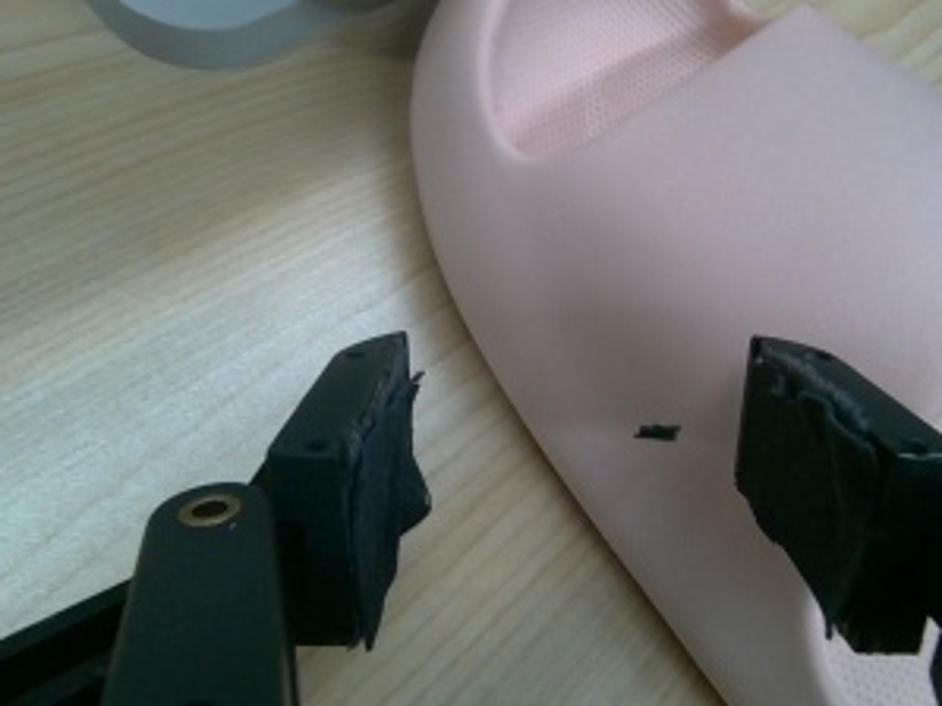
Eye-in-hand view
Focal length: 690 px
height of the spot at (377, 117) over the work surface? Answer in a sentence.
Relative to the work surface, the height of the spot at (377, 117) is 0.0 centimetres.
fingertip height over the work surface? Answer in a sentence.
The fingertips are 4.1 centimetres off the work surface.
